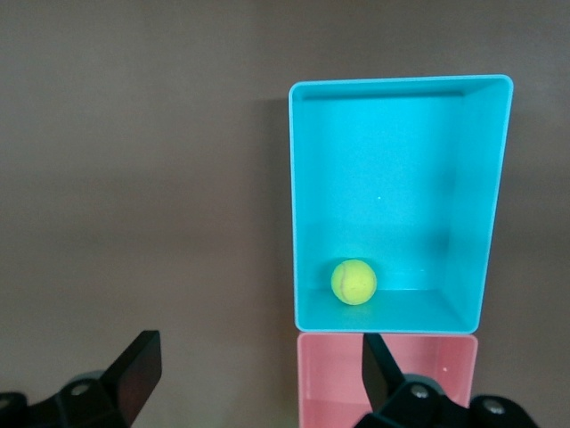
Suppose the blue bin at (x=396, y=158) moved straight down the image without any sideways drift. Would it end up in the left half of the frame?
no

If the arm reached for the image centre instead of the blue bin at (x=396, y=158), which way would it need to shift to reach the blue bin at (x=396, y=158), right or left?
right

